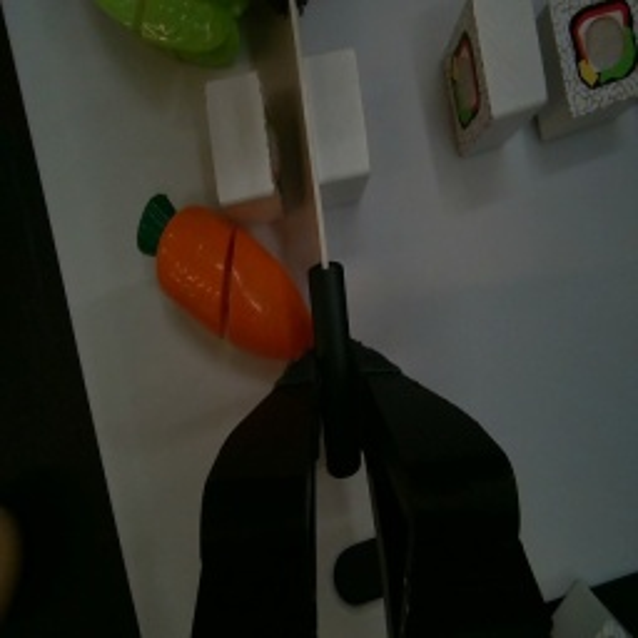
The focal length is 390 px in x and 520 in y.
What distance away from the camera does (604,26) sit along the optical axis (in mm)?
176

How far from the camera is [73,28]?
0.206 metres

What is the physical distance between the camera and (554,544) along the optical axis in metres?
0.202
